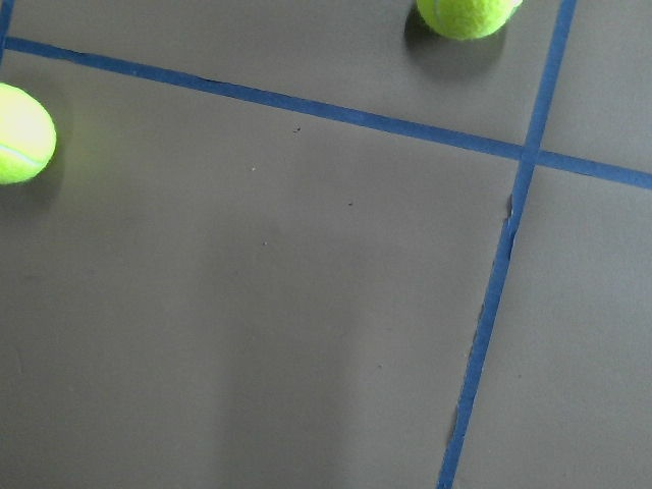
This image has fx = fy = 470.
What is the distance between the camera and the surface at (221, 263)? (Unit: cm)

approximately 34.2 cm

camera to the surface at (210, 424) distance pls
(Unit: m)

approximately 0.343 m

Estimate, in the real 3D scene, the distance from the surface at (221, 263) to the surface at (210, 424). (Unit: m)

approximately 0.118 m

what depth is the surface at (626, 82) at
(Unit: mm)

approximately 312 mm

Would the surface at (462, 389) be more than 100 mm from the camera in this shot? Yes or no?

yes

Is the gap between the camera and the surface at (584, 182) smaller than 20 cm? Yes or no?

no

